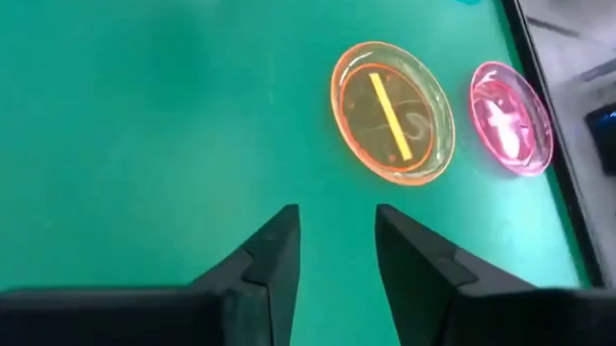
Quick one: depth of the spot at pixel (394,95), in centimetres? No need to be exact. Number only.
35

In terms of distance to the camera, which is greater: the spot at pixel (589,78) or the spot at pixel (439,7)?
spot at pixel (589,78)

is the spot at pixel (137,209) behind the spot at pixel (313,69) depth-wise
No

